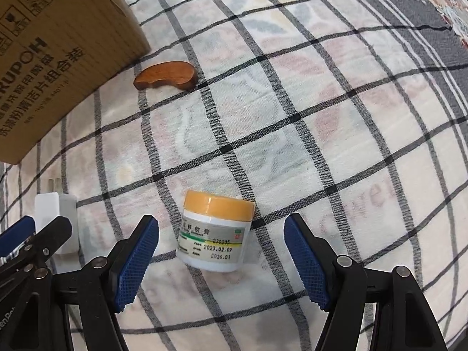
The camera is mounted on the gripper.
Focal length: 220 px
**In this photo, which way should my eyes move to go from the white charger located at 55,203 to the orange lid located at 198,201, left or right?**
right

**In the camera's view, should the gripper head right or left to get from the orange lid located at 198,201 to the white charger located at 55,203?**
left

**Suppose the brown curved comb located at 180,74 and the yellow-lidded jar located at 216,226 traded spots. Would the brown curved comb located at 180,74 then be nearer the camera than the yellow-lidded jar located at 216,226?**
yes

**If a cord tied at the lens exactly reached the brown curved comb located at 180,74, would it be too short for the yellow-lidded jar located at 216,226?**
no

